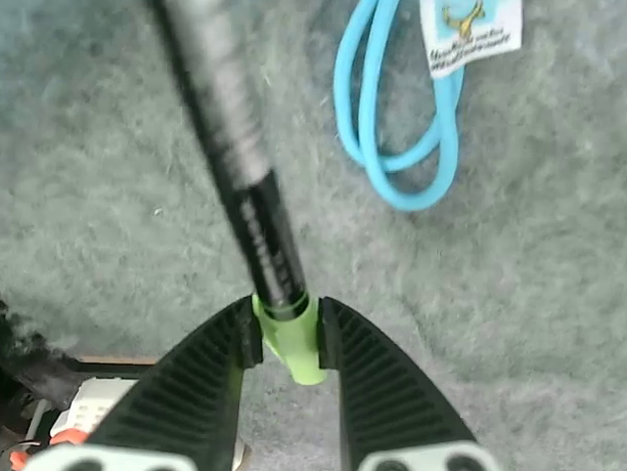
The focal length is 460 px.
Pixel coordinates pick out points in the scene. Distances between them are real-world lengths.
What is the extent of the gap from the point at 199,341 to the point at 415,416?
0.051 m

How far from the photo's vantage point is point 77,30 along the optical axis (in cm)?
16.3

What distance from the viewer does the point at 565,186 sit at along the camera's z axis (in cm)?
17.4

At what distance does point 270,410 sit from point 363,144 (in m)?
0.165

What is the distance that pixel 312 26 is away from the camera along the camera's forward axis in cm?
15.4

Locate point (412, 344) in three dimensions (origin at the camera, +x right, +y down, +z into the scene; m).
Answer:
(0.048, 0.053, 0.222)

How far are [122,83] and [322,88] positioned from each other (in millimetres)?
73

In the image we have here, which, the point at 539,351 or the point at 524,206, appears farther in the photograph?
the point at 539,351

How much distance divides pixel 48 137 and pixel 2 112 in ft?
0.063

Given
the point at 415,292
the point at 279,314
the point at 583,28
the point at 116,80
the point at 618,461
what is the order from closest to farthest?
1. the point at 279,314
2. the point at 583,28
3. the point at 116,80
4. the point at 415,292
5. the point at 618,461

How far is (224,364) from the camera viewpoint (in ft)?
0.332

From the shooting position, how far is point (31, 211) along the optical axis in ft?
0.672

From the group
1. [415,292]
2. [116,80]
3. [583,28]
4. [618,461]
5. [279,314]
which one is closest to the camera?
[279,314]

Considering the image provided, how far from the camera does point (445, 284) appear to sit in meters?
0.202

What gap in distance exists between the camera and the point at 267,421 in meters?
0.264

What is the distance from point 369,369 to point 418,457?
0.027 m

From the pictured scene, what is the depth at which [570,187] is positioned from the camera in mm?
174

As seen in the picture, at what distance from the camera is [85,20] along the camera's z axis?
6.34 inches

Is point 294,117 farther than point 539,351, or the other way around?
point 539,351

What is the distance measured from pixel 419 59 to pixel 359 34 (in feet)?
0.074

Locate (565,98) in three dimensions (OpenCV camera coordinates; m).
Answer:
(0.087, -0.047, 0.158)

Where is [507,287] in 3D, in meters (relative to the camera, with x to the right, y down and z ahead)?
(0.085, 0.022, 0.200)

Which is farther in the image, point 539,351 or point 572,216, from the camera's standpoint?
point 539,351
